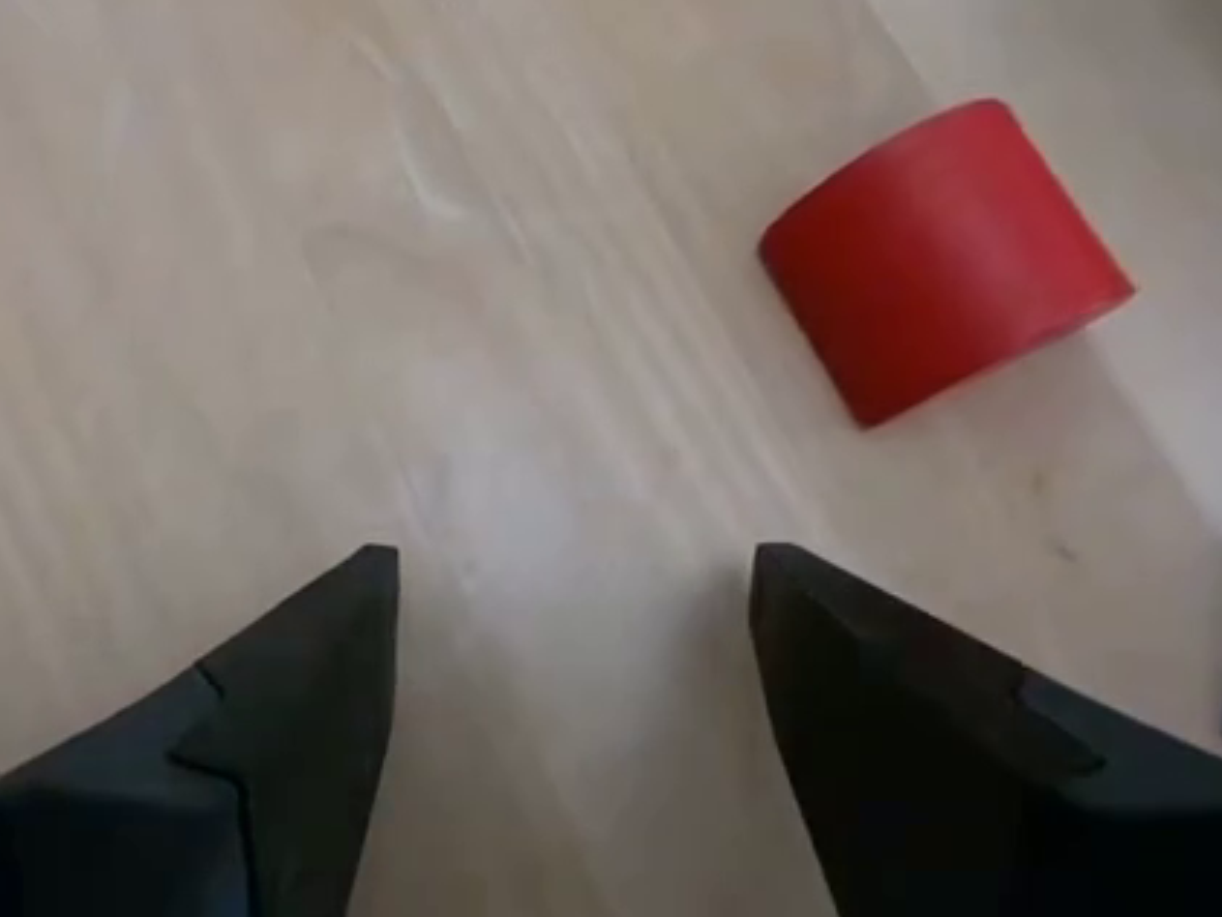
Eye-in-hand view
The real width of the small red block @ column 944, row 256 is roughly 3.2 cm.
